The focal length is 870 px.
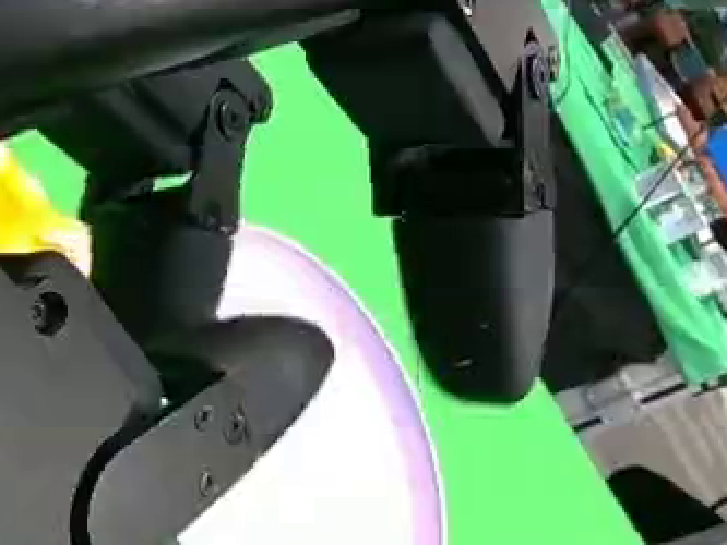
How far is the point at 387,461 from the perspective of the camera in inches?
17.26

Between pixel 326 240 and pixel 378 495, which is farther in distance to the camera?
pixel 326 240

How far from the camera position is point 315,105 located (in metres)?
0.603

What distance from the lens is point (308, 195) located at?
1.733ft

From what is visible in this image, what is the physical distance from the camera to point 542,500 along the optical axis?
60.9 cm

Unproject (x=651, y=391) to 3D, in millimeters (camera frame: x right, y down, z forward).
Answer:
(397, 164, 1170)

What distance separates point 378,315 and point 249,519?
207mm

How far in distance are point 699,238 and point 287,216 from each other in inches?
33.38

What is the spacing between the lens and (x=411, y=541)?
416 mm

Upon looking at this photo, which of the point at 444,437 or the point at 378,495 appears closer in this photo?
the point at 378,495

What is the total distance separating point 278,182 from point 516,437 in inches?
10.46

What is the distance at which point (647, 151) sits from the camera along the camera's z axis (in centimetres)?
129.3

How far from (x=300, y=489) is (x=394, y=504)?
65 millimetres

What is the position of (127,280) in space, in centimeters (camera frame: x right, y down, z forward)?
(-3.7, 0.1, 14.0)

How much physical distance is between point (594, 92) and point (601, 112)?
1.53 inches

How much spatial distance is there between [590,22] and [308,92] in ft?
3.089

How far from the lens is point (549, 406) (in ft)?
2.358

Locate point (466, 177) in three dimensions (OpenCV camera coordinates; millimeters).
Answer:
(16, -15, 135)

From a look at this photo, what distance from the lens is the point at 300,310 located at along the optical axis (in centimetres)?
42.9

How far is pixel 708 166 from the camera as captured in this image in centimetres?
117.9
